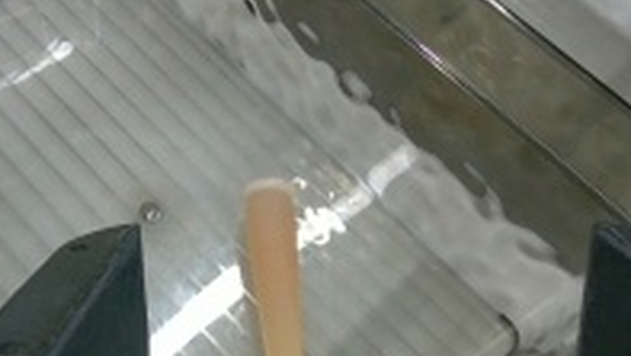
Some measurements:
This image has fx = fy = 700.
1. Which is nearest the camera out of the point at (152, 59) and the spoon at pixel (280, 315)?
The spoon at pixel (280, 315) is closest.
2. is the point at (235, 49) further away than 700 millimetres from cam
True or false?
False
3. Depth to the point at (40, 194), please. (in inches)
The depth is 9.7 inches.
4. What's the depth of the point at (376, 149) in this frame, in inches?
Somewhere near 10.4 inches.
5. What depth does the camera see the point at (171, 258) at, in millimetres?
Somewhere near 244 millimetres.
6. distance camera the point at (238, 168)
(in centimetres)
Estimated at 27.1 centimetres.
